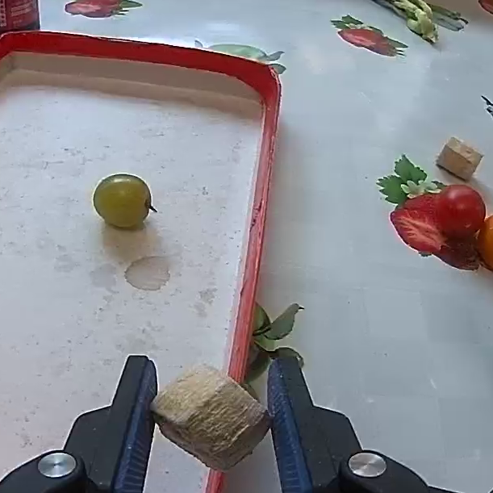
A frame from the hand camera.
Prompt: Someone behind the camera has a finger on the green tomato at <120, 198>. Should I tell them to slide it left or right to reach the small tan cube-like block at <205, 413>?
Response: Right

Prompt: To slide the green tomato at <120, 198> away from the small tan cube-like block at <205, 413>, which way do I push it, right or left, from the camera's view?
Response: Left

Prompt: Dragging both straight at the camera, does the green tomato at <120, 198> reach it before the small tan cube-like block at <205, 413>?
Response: No

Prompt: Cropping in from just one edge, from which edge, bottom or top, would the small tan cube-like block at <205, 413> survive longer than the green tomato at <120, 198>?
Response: Top

